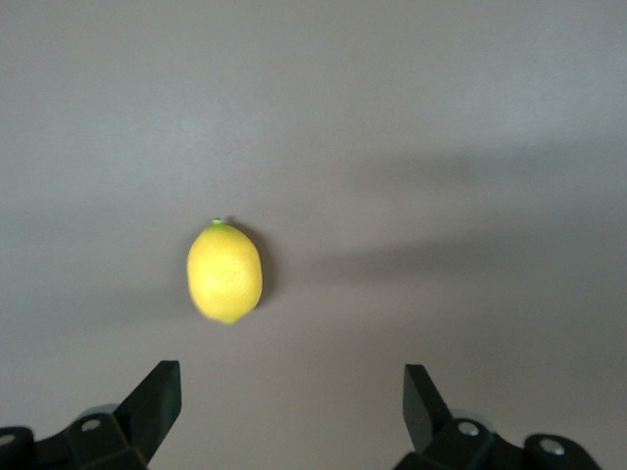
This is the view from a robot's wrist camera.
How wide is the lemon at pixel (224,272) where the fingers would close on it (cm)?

7.6

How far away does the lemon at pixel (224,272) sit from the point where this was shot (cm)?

31.5

